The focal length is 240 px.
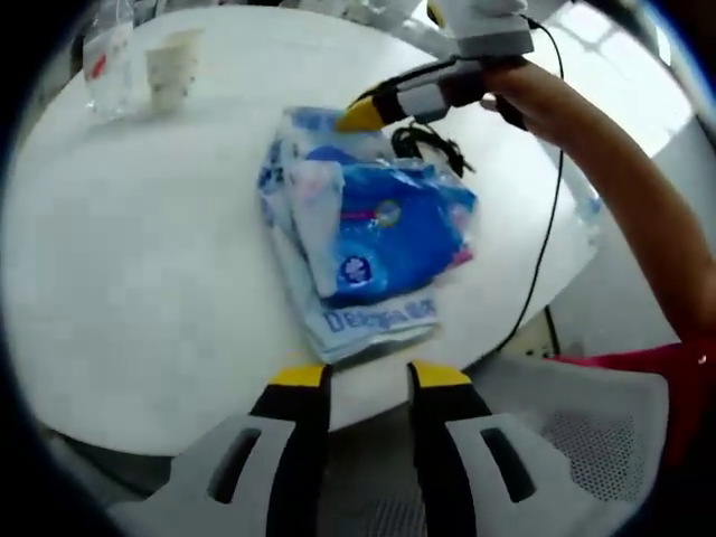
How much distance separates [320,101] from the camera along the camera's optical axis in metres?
0.233

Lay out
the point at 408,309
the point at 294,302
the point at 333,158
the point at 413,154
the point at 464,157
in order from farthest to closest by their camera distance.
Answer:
1. the point at 464,157
2. the point at 413,154
3. the point at 333,158
4. the point at 408,309
5. the point at 294,302

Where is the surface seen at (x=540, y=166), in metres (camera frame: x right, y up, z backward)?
(0.754, 0.417, -0.766)

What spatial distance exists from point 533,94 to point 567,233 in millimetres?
700

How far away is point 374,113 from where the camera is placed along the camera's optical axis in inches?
6.43

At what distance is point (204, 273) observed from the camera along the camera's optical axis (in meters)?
0.118

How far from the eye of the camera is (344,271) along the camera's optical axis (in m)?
0.136

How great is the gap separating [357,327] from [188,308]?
4.01 inches

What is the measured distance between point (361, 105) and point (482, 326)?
8.74 inches

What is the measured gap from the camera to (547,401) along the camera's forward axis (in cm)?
11.2

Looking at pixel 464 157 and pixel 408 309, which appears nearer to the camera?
pixel 408 309

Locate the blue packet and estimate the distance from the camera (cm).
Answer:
(364, 252), 14.5 cm

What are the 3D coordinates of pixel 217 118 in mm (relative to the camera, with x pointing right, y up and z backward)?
(-142, 137, -161)

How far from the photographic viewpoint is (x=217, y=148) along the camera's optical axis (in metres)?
0.151

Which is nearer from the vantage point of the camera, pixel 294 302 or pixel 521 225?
pixel 294 302

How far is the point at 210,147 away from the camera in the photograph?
0.148m

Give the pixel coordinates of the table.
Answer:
[134, 269]

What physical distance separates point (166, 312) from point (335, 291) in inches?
4.09

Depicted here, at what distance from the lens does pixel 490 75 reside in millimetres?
110
